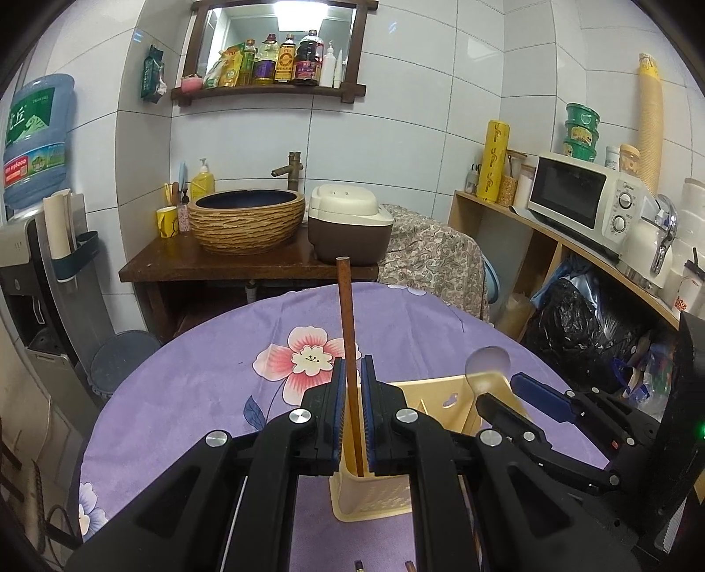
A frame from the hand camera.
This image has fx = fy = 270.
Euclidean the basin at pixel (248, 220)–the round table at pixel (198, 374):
439 mm
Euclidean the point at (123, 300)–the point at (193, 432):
739 mm
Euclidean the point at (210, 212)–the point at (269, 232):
173 mm
